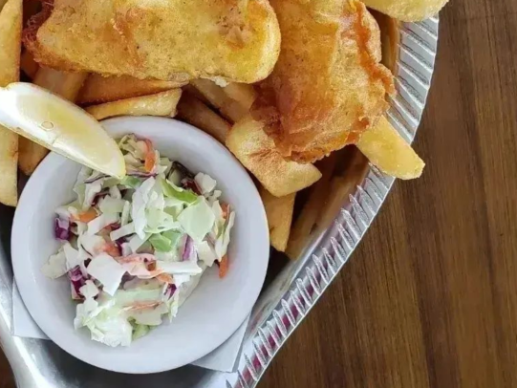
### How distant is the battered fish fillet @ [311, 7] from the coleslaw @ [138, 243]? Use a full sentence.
The Euclidean distance from the coleslaw @ [138, 243] to the battered fish fillet @ [311, 7] measures 12.7 centimeters.

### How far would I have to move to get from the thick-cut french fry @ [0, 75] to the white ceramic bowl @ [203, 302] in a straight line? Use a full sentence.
A straight line from the thick-cut french fry @ [0, 75] to the white ceramic bowl @ [203, 302] would be 13.3 centimeters long.

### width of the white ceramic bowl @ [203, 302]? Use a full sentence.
The white ceramic bowl @ [203, 302] has a width of 11.0 centimeters.

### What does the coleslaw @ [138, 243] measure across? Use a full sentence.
The physical width of the coleslaw @ [138, 243] comes out to 8.0 centimeters.

